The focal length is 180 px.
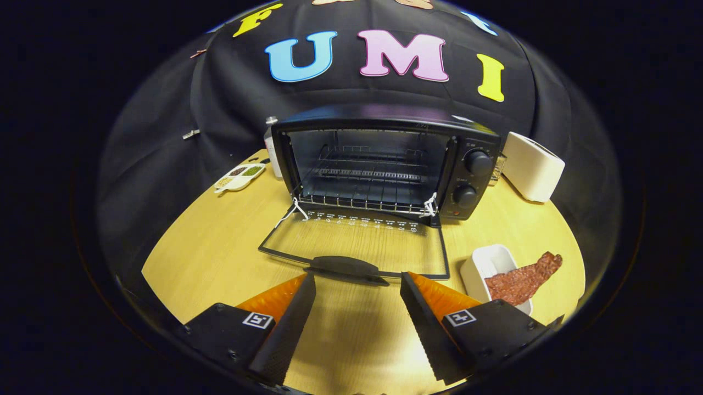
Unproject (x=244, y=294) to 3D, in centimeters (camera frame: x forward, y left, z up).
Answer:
(19.9, 17.0, -15.6)

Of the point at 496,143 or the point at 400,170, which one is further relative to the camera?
the point at 400,170

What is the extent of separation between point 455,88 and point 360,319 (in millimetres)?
879

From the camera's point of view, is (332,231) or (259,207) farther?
(259,207)

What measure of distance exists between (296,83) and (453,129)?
70.6 cm

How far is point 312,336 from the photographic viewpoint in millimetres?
155

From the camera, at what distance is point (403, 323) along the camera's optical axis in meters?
0.165

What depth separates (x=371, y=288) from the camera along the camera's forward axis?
212 millimetres

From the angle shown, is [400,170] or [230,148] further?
[230,148]

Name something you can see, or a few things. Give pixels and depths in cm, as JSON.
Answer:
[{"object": "white tray", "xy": [486, 263], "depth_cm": 20.7}]

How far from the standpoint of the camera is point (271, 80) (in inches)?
20.75

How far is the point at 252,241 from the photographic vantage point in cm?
28.8

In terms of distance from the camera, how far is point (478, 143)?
0.604ft

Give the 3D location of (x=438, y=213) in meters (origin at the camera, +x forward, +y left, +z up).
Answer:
(0.277, -0.136, -0.017)

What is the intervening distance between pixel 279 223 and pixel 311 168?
13.8 centimetres

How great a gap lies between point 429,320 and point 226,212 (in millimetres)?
474

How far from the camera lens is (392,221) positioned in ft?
1.014

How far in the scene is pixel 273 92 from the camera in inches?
22.45
